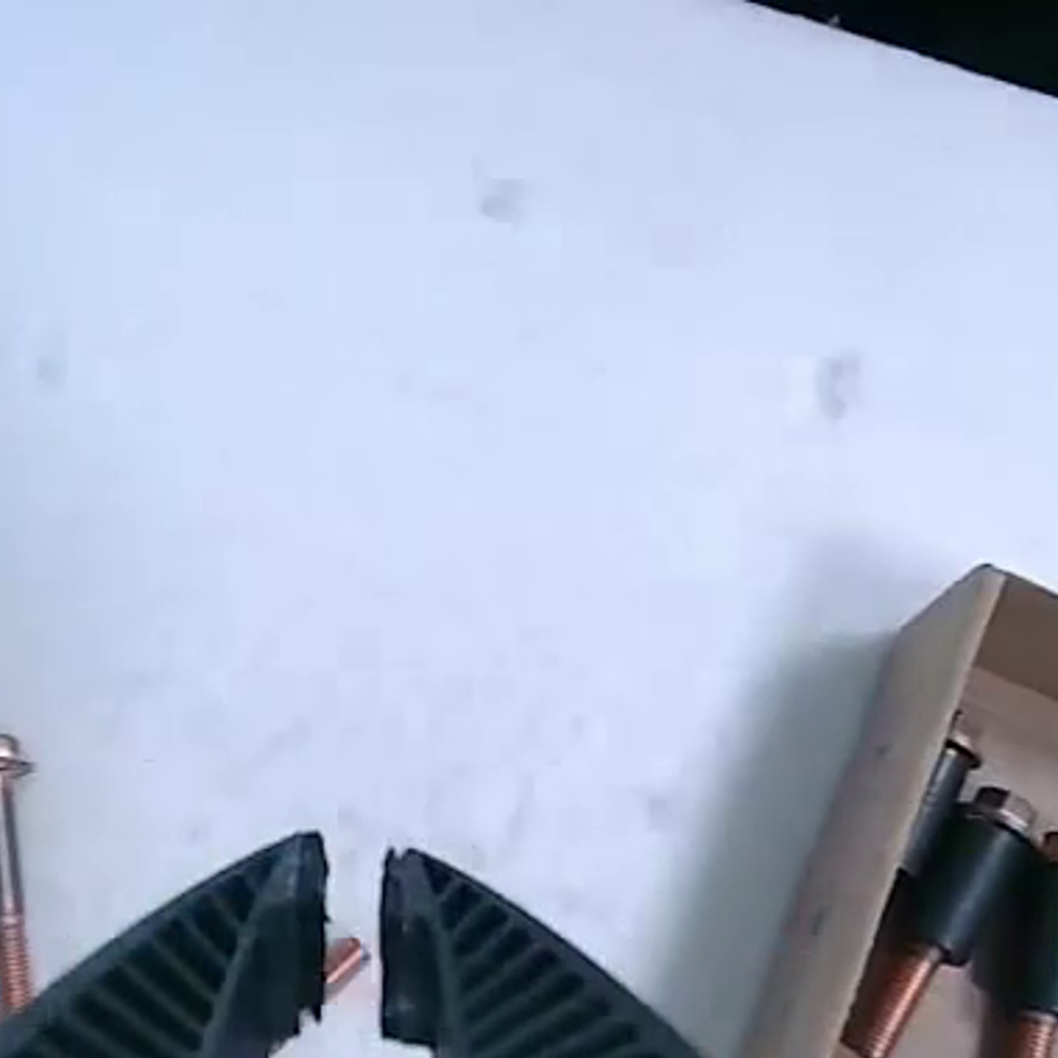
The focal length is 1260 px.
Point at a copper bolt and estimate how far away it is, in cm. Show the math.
Pixel: (900, 978)
Edges: (859, 1053), (916, 948)
Size in the image = √((916 − 859)² + (1053 − 948)²) = 119 px
Real size ≈ 2.9 cm
Distance = focal length × real size ÷ size in the image = 1260 × 2.9 ÷ 119 = 30.7 cm
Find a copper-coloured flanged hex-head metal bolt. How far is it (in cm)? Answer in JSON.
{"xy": [1042, 997], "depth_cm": 30.1}
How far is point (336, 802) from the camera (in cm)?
32.5
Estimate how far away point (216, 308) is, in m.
0.360
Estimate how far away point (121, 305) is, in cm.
36.0
